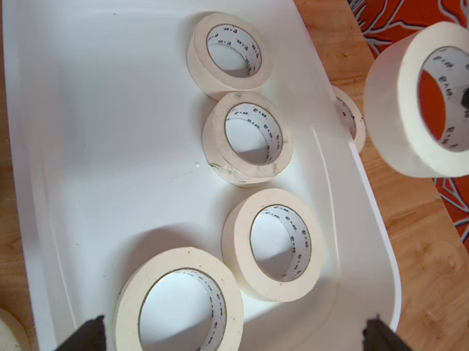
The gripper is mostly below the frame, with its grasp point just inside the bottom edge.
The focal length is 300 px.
Forward distance along the gripper's pointing direction, fingertips to the storage box near (99, 115)?
0.258 m

Must the jaws be moved left so they line up with the storage box near (99, 115)? True or false?
true

